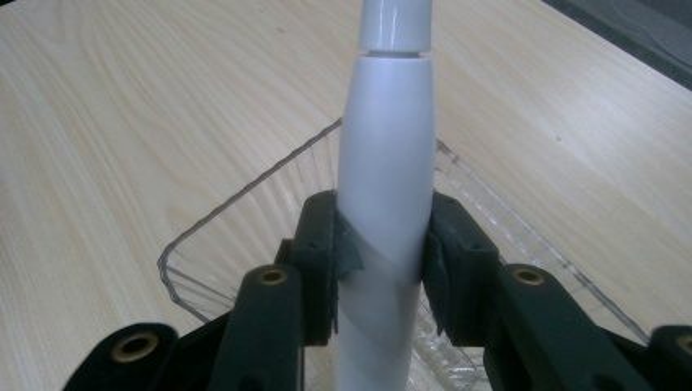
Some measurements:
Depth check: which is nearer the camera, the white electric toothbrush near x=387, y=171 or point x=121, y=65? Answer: the white electric toothbrush near x=387, y=171
